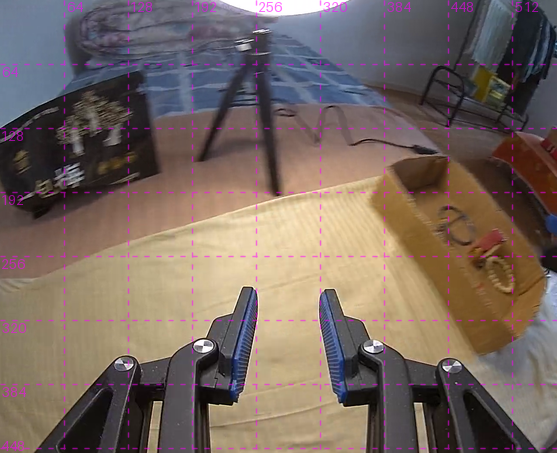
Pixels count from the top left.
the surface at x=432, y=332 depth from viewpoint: 236 millimeters
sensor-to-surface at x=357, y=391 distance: 64 millimeters
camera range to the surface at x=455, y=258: 222 millimeters
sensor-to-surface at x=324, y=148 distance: 429 millimeters
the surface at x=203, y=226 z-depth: 288 millimeters
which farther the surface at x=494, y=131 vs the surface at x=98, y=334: the surface at x=494, y=131
